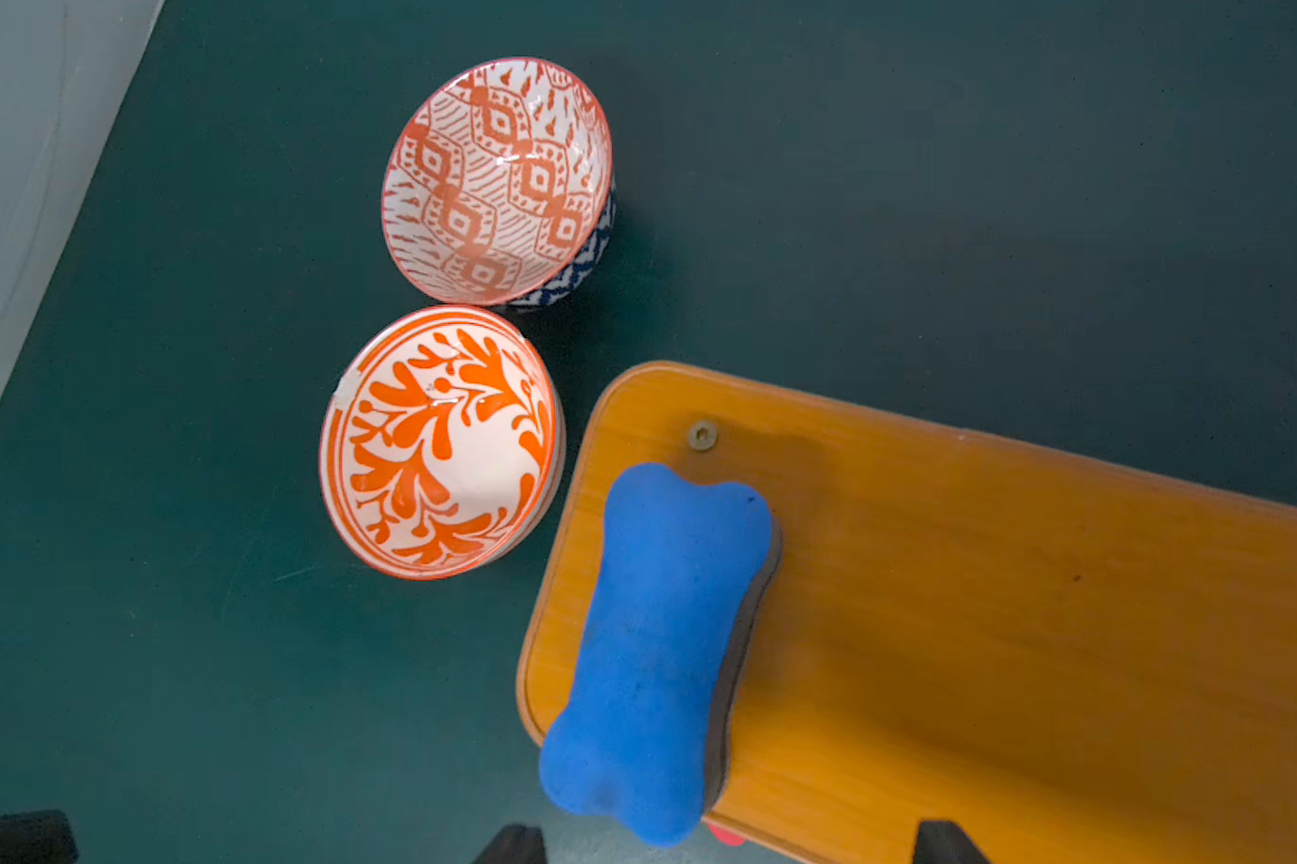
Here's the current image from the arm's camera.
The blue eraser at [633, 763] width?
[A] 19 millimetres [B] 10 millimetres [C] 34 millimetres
[C]
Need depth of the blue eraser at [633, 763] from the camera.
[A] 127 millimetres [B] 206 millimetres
[A]
